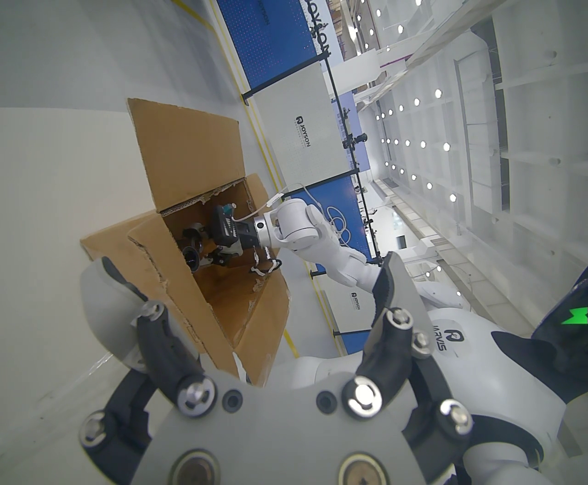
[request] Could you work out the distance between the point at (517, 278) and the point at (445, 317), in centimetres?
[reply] 609.5 centimetres
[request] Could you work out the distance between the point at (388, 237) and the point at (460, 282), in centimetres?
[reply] 218.4 centimetres
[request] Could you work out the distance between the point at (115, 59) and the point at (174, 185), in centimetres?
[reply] 151.7 centimetres
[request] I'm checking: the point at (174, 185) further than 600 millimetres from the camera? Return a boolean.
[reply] false
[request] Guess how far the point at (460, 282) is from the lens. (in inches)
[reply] 214.4 inches
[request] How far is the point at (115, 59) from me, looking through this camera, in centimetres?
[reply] 113.1 centimetres
